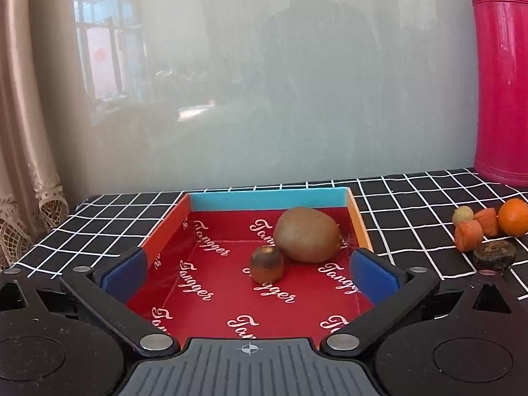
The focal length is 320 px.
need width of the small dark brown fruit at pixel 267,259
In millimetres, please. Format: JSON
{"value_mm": 29}
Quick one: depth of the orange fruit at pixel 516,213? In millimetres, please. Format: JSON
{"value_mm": 245}
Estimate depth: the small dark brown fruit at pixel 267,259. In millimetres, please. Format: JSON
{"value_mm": 265}
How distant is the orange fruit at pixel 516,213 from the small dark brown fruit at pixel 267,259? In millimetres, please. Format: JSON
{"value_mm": 268}
